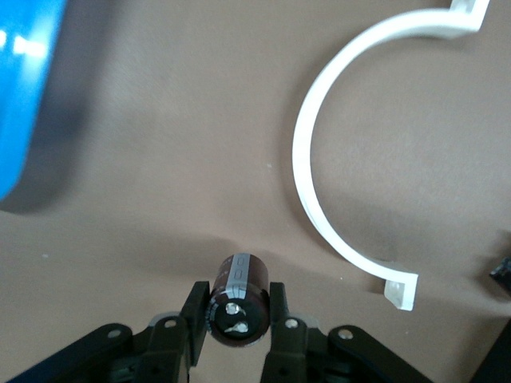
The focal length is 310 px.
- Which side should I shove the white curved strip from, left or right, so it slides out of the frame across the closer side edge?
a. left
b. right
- a
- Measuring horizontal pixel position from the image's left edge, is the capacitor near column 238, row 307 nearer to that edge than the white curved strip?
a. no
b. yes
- b
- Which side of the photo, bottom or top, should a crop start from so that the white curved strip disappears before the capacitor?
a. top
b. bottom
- a
